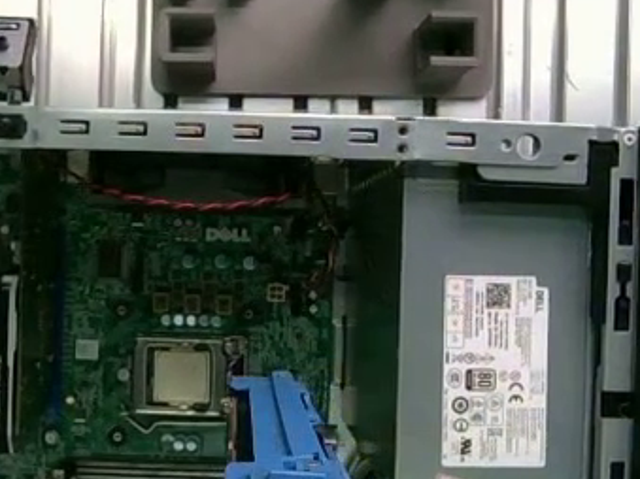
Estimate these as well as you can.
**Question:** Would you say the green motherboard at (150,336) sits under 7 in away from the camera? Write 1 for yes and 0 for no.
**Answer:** 0

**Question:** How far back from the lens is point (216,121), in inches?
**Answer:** about 11.1 in

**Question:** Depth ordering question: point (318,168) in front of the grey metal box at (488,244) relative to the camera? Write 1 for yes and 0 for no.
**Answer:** 0

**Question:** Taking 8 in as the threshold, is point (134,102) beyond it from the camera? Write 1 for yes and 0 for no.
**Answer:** 1

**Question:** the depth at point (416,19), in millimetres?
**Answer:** about 461 mm

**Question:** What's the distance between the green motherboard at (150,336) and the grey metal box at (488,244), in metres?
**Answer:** about 0.211 m

